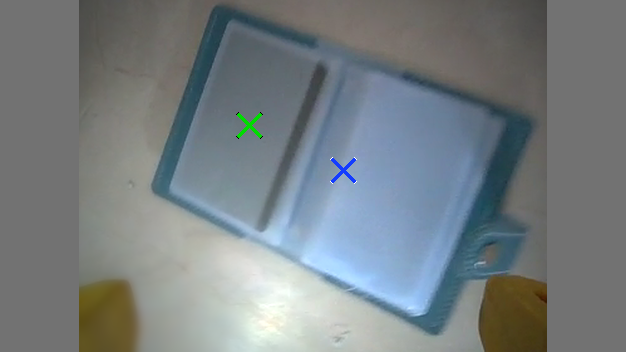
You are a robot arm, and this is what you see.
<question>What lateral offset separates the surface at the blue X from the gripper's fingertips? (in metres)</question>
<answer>0.018 to the right</answer>
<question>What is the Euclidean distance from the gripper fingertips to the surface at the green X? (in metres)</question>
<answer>0.154</answer>
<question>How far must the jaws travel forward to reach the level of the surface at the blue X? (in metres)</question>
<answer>0.122</answer>
